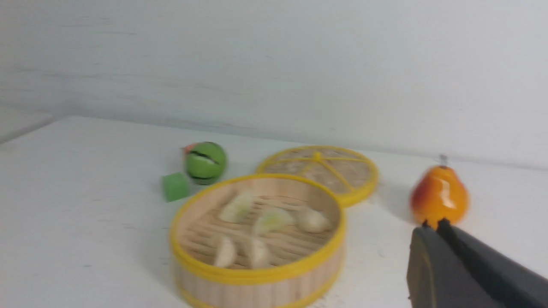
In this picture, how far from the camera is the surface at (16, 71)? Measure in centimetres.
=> 109 centimeters
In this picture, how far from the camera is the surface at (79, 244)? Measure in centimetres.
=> 56 centimeters
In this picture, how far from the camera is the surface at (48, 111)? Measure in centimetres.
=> 112 centimeters
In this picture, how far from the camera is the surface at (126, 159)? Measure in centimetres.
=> 82 centimeters
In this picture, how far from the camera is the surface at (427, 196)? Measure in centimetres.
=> 53 centimeters
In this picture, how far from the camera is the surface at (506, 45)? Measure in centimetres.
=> 65 centimeters
